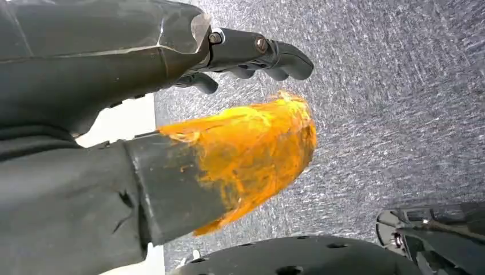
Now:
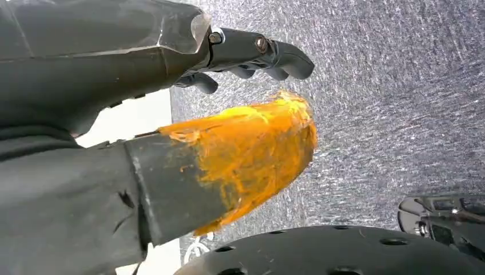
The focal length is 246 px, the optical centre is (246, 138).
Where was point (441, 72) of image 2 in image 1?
[406, 92]
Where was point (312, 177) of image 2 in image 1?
[295, 194]
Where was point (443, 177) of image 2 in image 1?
[414, 190]
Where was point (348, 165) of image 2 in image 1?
[328, 181]
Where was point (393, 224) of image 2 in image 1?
[372, 237]
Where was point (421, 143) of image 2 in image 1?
[393, 158]
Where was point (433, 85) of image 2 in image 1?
[400, 104]
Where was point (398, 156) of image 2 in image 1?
[373, 170]
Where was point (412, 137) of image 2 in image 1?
[385, 153]
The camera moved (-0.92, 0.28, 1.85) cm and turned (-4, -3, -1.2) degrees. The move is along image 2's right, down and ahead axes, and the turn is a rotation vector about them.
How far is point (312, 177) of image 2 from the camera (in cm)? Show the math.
In image 1: (295, 194)
Lens distortion: small
Without the rotation = (295, 194) rotated by (4, 3, 1.2) degrees = (307, 178)
Disparity in x = 307 − 312 = -5 px, too small to triangulate
Depth ≈ 66.3 cm
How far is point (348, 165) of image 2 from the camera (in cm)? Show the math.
In image 1: (328, 181)
Lens distortion: small
Without the rotation = (328, 181) rotated by (4, 3, 1.2) degrees = (341, 166)
Disparity in x = 341 − 348 = -7 px, too small to triangulate
Depth ≈ 58.7 cm
